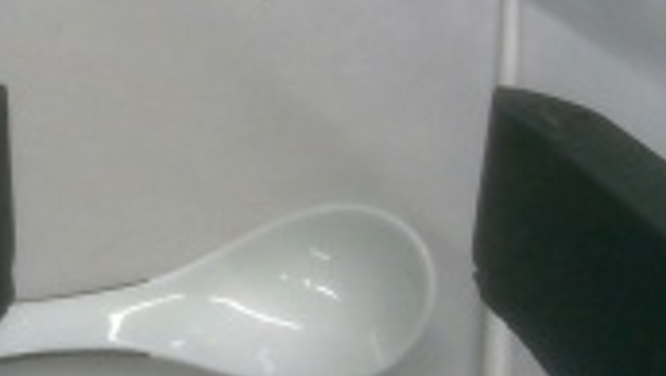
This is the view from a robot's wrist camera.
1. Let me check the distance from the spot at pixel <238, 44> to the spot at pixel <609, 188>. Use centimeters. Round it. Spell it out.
eighteen centimetres
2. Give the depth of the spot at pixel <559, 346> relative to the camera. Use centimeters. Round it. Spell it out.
nine centimetres
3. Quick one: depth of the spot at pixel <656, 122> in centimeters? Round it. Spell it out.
twenty-four centimetres
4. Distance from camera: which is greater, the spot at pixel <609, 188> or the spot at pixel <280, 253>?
the spot at pixel <280, 253>
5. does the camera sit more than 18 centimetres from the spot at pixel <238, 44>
yep
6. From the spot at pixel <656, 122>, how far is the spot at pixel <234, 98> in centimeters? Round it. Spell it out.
eleven centimetres
